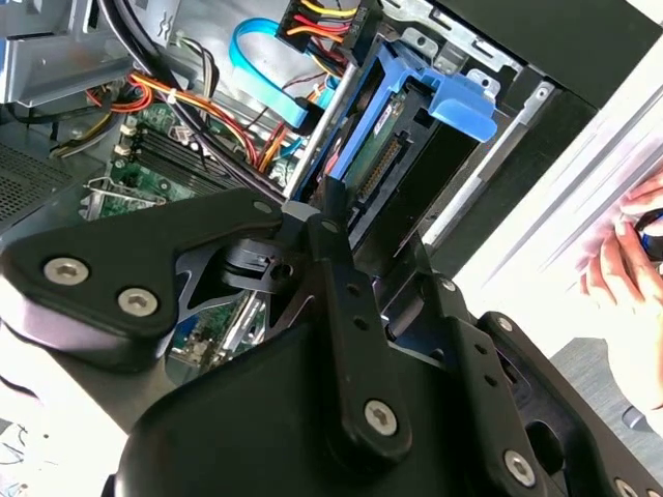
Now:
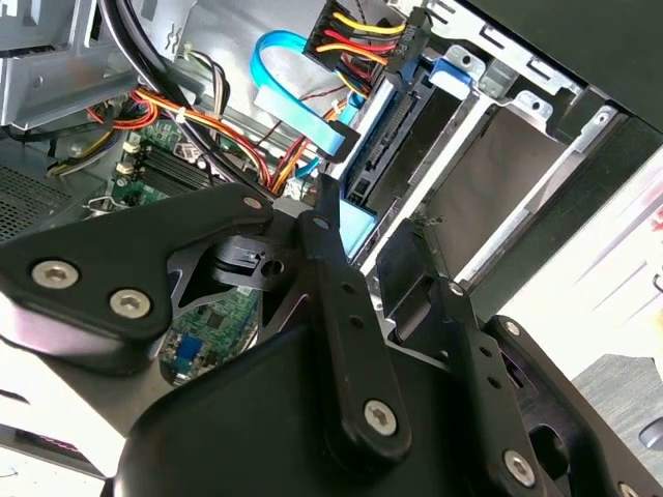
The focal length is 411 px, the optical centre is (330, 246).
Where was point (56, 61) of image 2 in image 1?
[57, 45]
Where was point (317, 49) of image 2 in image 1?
[287, 32]
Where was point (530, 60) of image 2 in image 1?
[475, 40]
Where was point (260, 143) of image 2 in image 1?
[249, 126]
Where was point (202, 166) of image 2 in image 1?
[195, 147]
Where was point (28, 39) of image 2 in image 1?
[32, 26]
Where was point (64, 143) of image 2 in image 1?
[66, 126]
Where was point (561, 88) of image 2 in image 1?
[504, 66]
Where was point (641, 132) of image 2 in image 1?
[575, 105]
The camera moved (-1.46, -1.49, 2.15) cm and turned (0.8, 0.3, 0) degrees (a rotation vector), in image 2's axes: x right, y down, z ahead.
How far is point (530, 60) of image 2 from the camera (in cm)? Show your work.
Match in image 1: (475, 40)
Lens distortion: small
Corrected for the turn = (475, 40) rotated by (-0.8, -0.3, 0) degrees = (472, 47)
Shift in x = 472 - 530 = -58 px
Pixels from centre = 472 - 330 = 142 px
Depth = (focal length · move right - pixels from centre · move ahead) / shift = (411 · (-1.46) - 142 · 2.15) / (-58) = (-600.06 - 305.3) / (-58) = -905.36 / (-58) = 15.6 cm
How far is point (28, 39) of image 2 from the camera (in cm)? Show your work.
Match in image 1: (32, 26)
Lens distortion: small
Corrected for the turn = (32, 26) rotated by (-0.8, -0.3, 0) degrees = (31, 33)
Shift in y = 33 - 39 = -6 px, too small to triangulate
Estimated depth ≈ 17.8 cm
